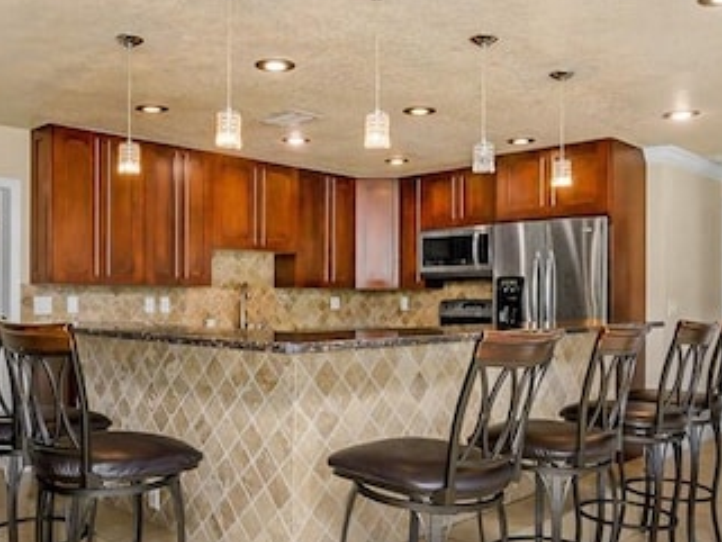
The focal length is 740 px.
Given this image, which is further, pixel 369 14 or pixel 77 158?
pixel 77 158

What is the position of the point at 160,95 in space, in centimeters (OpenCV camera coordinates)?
(-113, -99, 414)

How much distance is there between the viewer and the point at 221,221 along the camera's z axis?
5791 millimetres

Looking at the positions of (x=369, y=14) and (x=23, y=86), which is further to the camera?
(x=23, y=86)

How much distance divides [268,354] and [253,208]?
11.8 feet

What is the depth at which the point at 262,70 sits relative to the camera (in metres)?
3.70

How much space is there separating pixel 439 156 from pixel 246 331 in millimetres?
3206

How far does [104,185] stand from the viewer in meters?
5.06

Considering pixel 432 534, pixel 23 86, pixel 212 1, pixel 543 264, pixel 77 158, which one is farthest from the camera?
pixel 543 264

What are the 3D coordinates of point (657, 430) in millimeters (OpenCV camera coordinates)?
(1201, 654, 3074)

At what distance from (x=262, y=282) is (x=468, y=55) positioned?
3.39 metres

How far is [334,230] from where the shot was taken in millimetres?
6760

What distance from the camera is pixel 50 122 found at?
4.77 metres

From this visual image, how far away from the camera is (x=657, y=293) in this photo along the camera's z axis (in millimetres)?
5762

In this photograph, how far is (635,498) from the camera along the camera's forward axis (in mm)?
4455

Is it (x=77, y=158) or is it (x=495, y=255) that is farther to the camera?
(x=495, y=255)

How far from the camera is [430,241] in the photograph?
6.70 meters

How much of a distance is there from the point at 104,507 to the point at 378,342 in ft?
5.78

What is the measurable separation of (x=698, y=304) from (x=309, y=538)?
4834mm

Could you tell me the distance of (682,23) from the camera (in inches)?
125

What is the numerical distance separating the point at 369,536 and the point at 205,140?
133 inches

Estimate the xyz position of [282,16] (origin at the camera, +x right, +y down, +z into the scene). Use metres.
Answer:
(-0.32, -1.02, 3.00)

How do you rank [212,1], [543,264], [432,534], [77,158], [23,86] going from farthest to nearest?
[543,264] → [77,158] → [23,86] → [212,1] → [432,534]
